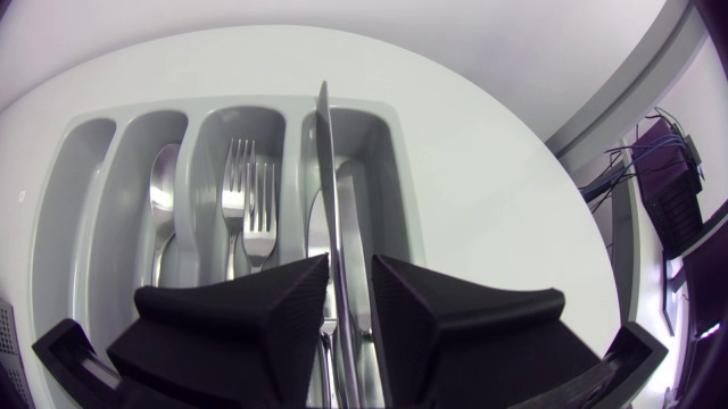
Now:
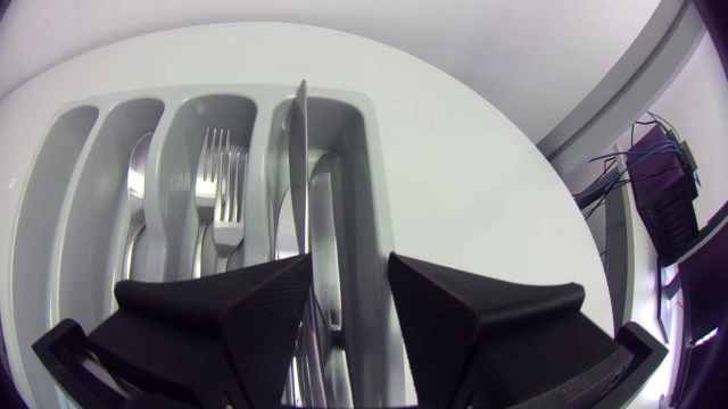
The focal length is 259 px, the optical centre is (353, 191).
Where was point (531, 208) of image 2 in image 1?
[542, 206]
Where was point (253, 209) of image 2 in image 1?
[287, 218]
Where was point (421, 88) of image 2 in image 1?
[434, 90]
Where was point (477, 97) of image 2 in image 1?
[487, 97]
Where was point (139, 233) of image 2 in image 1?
[167, 244]
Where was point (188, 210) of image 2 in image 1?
[216, 221]
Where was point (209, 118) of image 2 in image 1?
[234, 129]
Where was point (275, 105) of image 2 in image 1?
[304, 116]
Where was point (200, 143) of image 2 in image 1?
[225, 154]
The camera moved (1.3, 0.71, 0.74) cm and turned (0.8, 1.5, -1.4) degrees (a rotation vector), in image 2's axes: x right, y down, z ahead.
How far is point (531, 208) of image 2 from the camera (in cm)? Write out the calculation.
Same point in image 1: (542, 206)
Lens distortion: too large to triangulate
Estimated depth ≈ 23.8 cm
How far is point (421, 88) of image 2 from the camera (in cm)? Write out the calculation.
Same point in image 1: (434, 90)
Lens distortion: too large to triangulate
Estimated depth ≈ 28.3 cm
